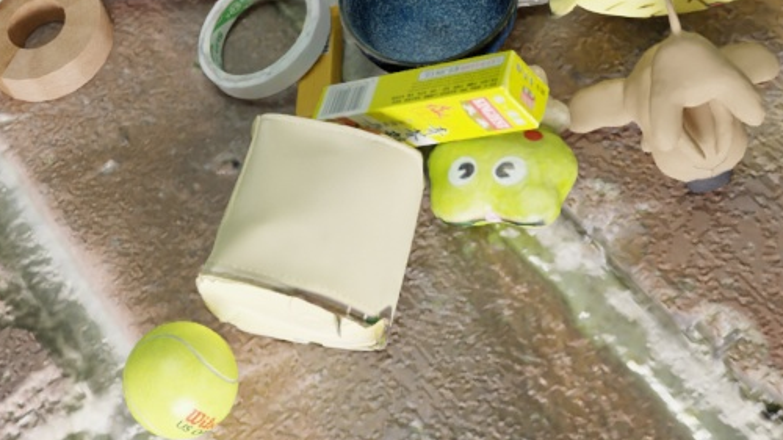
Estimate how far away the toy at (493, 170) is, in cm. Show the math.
Opposite edges: (427, 174), (578, 174)
Real size ≈ 9.1 cm
Apparent size = 578 - 427 = 151 px
Focal length ≈ 1440 px
Depth = focal length × real size / apparent size = 1440 × 9.1 / 151 = 86.8 cm
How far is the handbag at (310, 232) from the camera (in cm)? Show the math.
Opposite edges: (339, 124), (284, 341)
Real size ≈ 13.1 cm
Apparent size = √((339 - 284)² + (341 - 124)²) = 224 px
Depth = focal length × real size / apparent size = 1440 × 13.1 / 224 = 84.2 cm
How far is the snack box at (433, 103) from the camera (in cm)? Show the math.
Opposite edges: (315, 117), (546, 81)
Real size ≈ 13.9 cm
Apparent size = √((546 - 315)² + (117 - 81)²) = 234 px
Depth = focal length × real size / apparent size = 1440 × 13.9 / 234 = 85.5 cm
